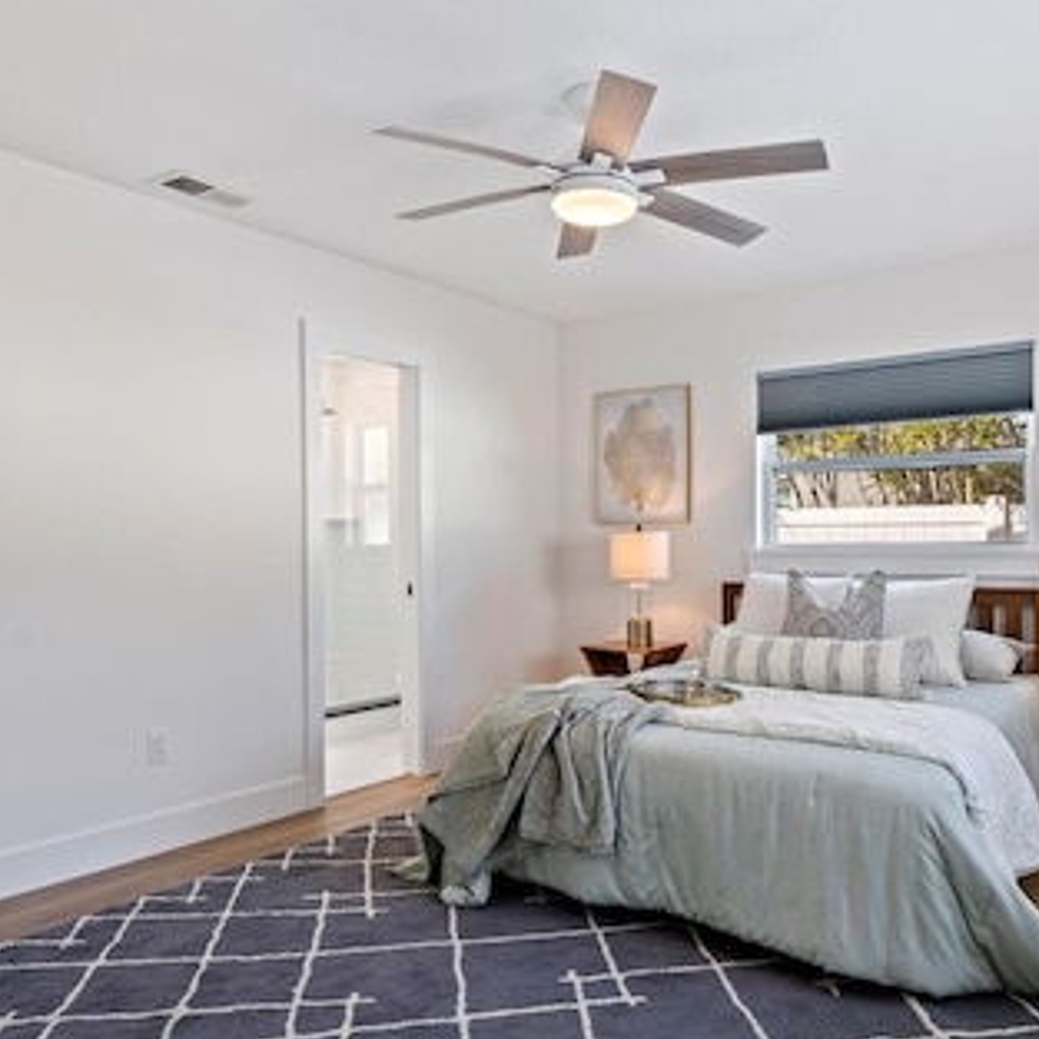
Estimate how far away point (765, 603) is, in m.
4.383
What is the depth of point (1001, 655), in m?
4.035
